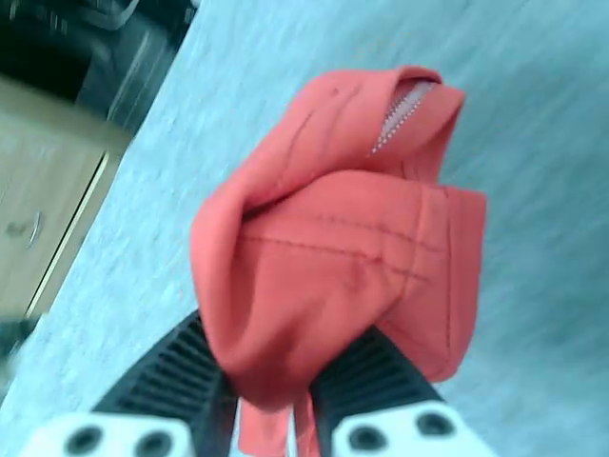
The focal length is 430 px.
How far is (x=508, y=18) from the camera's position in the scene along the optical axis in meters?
0.227

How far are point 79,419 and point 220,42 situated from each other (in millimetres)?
315

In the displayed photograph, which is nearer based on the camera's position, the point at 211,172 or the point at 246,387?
the point at 246,387

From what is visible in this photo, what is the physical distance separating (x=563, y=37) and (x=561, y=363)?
0.534 feet

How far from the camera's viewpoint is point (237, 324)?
9.4 cm

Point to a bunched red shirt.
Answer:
(333,248)

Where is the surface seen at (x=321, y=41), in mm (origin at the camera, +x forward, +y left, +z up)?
(287, -15, 121)

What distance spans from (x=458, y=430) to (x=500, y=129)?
7.71 inches

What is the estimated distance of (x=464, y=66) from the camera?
0.788 feet

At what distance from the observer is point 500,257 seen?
23.3 cm

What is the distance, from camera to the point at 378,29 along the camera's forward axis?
0.266 meters

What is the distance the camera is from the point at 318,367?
0.094 m

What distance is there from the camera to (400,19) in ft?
0.850

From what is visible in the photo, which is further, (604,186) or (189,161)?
(189,161)

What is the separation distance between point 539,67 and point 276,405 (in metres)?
0.214

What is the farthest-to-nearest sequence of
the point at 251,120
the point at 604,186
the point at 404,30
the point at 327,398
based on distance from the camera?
the point at 251,120 > the point at 404,30 > the point at 604,186 > the point at 327,398

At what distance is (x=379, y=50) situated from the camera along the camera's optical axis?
0.266 m

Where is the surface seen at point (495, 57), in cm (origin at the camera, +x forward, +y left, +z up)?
(23.1, -10.5, 8.9)
